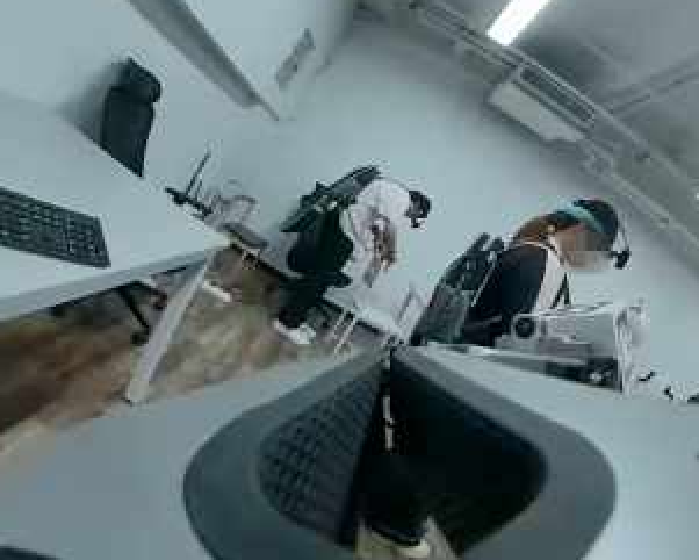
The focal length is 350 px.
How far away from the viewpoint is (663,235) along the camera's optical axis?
10.900 ft

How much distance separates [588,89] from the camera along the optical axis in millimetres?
2652

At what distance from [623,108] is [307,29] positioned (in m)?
3.04

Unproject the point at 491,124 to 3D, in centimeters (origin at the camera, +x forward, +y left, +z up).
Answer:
(325.6, -149.7, 160.4)

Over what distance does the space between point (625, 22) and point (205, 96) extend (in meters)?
3.16

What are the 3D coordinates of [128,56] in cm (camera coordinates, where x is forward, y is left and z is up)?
(128.4, 105.8, 95.7)

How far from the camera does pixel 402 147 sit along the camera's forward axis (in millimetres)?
3318

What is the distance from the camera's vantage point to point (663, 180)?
3.02 m

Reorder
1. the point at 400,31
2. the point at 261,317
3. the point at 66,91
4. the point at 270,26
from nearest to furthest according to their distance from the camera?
the point at 66,91 < the point at 270,26 < the point at 261,317 < the point at 400,31

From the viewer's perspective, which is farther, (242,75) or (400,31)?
(400,31)

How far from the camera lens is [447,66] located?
10.386ft

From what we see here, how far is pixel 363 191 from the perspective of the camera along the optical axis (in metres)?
2.34

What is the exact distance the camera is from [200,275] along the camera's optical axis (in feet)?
3.72

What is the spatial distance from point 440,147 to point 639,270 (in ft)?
9.25

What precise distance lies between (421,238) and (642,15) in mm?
2741

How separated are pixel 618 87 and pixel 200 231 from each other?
3.61m

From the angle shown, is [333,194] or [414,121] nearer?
[333,194]

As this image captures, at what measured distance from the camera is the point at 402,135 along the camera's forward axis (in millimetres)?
3300

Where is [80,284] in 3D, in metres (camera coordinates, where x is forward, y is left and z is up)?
(0.496, 0.418, -0.026)

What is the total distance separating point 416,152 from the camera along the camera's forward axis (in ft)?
10.90

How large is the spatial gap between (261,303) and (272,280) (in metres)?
0.59

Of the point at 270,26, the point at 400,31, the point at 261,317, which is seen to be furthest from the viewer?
the point at 400,31

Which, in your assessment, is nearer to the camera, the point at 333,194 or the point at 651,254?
the point at 333,194
